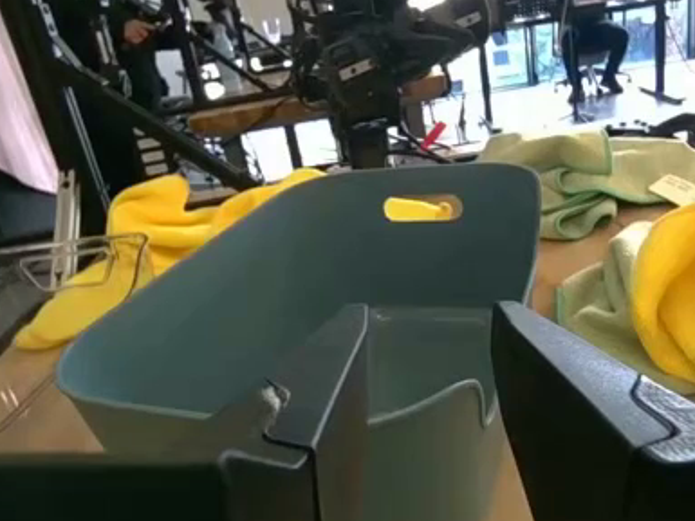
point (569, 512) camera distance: 7.5 cm
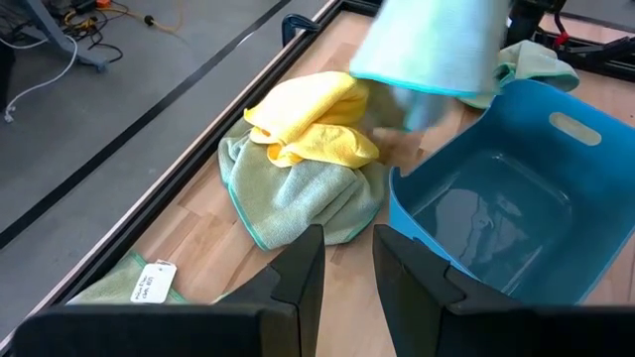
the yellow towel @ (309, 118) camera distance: 38.0 cm
